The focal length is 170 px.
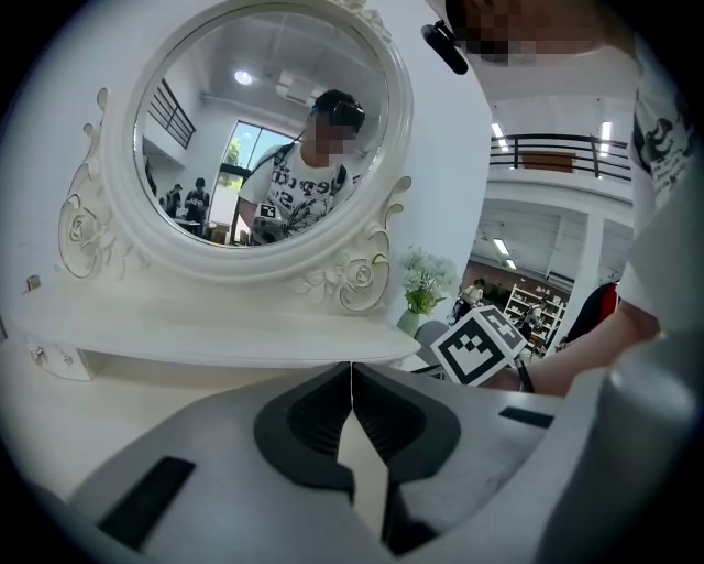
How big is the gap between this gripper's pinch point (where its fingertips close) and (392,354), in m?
0.180

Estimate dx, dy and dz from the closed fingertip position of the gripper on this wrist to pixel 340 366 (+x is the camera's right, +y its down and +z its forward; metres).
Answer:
(-0.015, -0.001, -0.013)

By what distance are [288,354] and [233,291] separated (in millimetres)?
131

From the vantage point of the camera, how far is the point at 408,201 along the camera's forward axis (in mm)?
369

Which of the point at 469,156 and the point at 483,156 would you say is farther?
the point at 483,156

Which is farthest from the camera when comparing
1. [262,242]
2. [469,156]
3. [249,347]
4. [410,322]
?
[469,156]

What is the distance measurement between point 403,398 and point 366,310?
0.314 metres

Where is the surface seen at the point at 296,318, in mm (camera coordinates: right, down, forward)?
(-101, 68, 290)

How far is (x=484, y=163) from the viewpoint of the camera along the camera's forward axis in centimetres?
58.1

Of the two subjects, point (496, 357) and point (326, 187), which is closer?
point (496, 357)

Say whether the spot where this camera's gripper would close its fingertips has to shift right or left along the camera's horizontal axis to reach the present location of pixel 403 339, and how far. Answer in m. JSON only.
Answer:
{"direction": "right", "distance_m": 0.097}

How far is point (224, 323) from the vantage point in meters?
0.211

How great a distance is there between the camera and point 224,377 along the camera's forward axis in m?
0.205

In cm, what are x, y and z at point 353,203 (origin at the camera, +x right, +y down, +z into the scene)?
(0.3, -13.6, 27.3)

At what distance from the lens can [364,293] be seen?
0.350 meters

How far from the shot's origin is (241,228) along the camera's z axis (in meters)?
0.229

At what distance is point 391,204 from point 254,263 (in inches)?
10.62

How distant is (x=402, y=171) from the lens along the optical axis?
0.951ft

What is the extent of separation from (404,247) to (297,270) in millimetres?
274

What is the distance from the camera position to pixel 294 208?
257 mm

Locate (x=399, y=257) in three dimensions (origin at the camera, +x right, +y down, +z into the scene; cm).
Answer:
(11.3, -5.8, 38.2)

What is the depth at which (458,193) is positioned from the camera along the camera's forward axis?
0.497 meters

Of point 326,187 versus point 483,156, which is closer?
point 326,187

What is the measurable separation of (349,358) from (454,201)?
1.965ft

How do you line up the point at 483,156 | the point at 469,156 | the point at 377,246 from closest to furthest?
the point at 377,246 → the point at 469,156 → the point at 483,156

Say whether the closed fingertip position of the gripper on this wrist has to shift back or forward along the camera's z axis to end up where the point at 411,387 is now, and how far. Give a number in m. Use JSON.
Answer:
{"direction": "back", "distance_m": 0.039}

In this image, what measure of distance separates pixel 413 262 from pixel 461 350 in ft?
0.757
